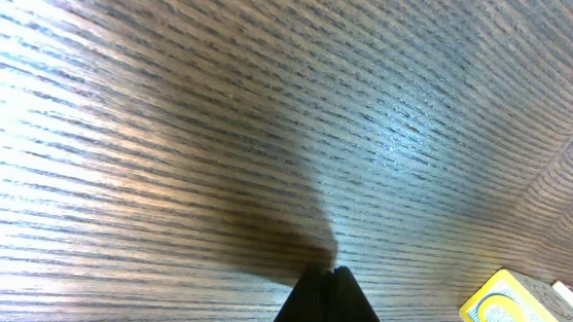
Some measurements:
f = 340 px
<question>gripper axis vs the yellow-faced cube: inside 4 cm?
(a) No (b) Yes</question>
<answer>(a) No</answer>
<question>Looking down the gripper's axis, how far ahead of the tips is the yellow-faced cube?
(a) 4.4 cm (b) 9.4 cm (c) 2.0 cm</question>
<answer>(c) 2.0 cm</answer>
